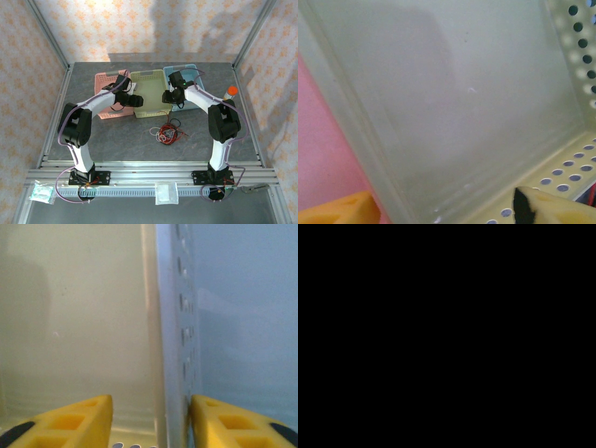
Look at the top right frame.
how far is the hand from the pink basket at (309, 141) at the finger tips
Write numbers in words.
Answer:
Ten centimetres.
